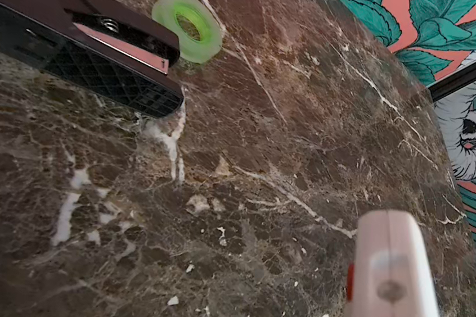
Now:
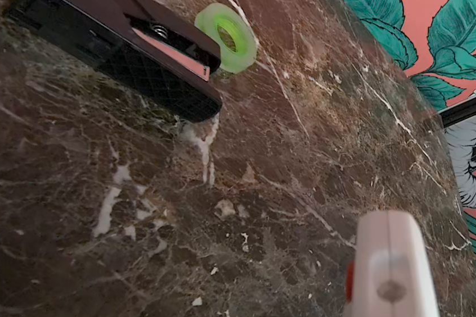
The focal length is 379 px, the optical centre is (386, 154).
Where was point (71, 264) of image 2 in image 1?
[30, 276]
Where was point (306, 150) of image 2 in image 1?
[284, 137]
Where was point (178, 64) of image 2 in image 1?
[130, 59]
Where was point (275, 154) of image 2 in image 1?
[251, 143]
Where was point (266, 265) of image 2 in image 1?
[247, 257]
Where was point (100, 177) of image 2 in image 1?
[56, 184]
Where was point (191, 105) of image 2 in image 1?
[150, 101]
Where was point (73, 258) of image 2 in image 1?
[31, 269]
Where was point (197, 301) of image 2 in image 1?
[173, 300]
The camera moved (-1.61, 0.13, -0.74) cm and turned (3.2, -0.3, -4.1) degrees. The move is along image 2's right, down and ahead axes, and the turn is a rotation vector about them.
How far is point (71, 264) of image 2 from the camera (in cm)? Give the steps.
Same point in image 1: (30, 276)
Lens distortion: small, but non-square pixels can throw off triangulation
Estimated depth ≈ 17.1 cm
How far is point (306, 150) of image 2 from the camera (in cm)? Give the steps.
Same point in image 1: (284, 137)
Lens distortion: small
Corrected for the turn = (284, 137) rotated by (-3.2, 0.3, 4.1) degrees = (287, 151)
Disparity in x = 287 − 306 = -19 px
Pixels from centre = 287 − 386 = -99 px
Depth = (focal length × move right − pixels from centre × move ahead) ÷ disparity = (379 × (-1.61) − (-99) × (-0.74)) ÷ (-19) = (-610.19 − 73.26) ÷ (-19) = -683.45 ÷ (-19) = 36.0 cm
